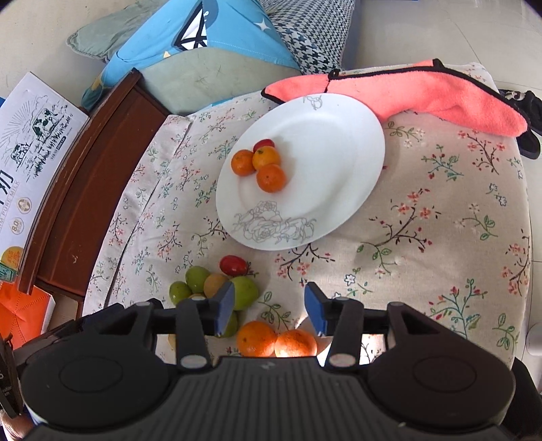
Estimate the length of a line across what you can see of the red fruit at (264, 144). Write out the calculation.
True span: about 2.4 cm
Edges: (253, 147), (273, 142)
Apparent span = sqrt((273 - 253)^2 + (147 - 142)^2) = 21 px
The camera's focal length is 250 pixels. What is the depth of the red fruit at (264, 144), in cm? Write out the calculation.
Distance = focal length * true span / apparent span = 250 * 2.4 / 21 = 28.6 cm
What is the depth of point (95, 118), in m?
0.359
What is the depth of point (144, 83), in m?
0.450
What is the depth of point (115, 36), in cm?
50.3
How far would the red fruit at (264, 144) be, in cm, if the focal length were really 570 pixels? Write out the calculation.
Distance = focal length * true span / apparent span = 570 * 2.4 / 21 = 65.1 cm
